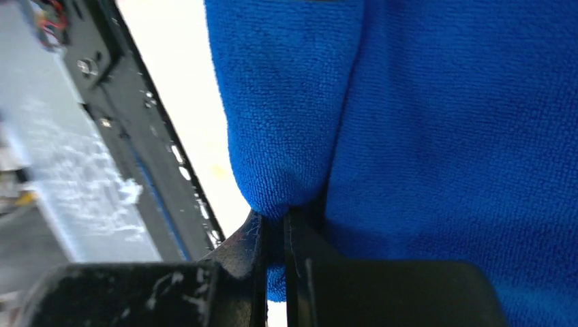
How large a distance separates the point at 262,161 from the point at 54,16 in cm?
25.6

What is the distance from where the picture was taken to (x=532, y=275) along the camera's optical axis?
0.301 feet

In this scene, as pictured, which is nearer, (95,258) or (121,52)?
(121,52)

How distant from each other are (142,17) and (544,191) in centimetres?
22.9

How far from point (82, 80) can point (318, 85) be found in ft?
0.851

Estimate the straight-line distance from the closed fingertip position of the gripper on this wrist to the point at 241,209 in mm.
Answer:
63

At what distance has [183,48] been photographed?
18.0cm

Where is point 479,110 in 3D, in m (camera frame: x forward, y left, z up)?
(0.090, -0.058, 0.017)

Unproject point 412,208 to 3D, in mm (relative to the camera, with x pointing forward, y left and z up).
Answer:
(108, -45, -16)

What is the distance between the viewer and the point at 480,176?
94mm

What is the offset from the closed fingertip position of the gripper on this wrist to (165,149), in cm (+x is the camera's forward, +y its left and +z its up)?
(8.5, 9.5, 3.3)

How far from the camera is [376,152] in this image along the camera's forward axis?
10.9 centimetres

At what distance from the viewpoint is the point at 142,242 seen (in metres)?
0.328

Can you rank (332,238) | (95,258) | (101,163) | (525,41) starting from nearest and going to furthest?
(525,41) < (332,238) < (101,163) < (95,258)

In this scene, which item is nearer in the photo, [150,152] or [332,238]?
[332,238]

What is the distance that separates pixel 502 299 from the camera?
9.7 cm

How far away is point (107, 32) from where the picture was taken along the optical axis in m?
0.216

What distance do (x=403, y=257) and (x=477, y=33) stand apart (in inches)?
3.15

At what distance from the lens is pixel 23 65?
1.177 feet

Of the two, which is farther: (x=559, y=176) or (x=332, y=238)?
(x=332, y=238)

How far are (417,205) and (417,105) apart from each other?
1.41 inches

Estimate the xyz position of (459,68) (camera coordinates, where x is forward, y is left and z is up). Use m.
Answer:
(0.090, -0.052, 0.030)

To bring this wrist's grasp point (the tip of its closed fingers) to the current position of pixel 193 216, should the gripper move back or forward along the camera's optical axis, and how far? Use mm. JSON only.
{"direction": "forward", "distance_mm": 99}

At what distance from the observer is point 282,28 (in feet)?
0.312

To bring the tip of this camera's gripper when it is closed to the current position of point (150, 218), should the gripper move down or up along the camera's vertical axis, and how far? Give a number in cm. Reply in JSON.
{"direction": "down", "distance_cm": 3.2}

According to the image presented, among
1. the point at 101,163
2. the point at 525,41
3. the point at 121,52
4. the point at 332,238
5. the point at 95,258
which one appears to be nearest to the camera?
the point at 525,41

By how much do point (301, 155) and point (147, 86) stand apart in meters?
0.165
